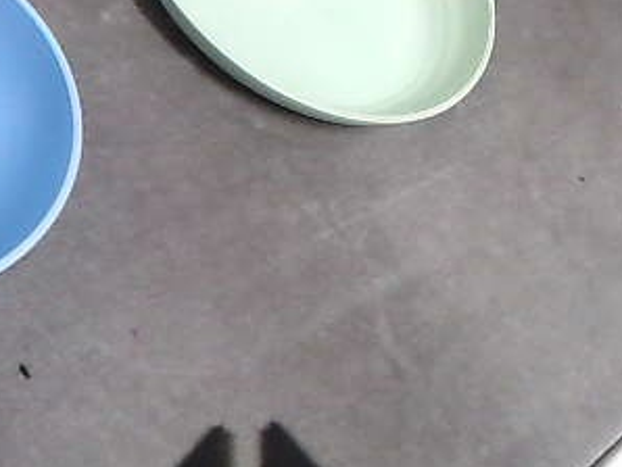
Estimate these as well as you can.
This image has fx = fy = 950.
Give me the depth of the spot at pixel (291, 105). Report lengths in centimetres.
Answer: 40.4 centimetres
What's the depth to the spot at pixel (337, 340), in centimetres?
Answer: 38.7 centimetres
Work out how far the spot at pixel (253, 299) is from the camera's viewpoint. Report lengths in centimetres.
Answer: 37.5 centimetres
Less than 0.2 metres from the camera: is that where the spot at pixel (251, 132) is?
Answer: no
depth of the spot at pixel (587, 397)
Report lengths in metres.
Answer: 0.444 metres
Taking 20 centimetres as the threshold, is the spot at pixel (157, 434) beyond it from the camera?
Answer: yes
